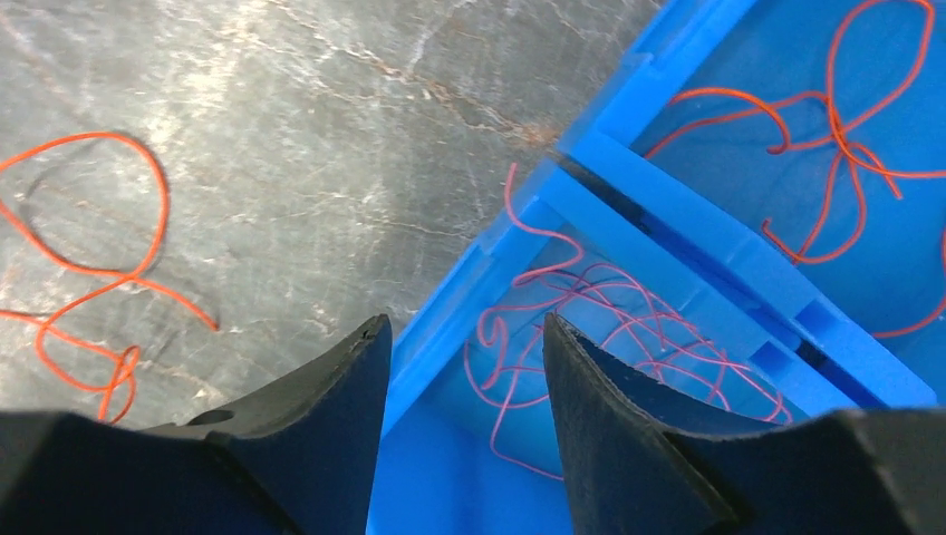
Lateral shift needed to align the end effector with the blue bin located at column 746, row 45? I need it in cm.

right 12 centimeters

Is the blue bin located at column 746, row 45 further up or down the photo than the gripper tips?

up

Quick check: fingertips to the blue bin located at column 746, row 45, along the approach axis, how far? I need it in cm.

12 centimeters

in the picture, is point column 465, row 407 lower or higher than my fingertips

lower

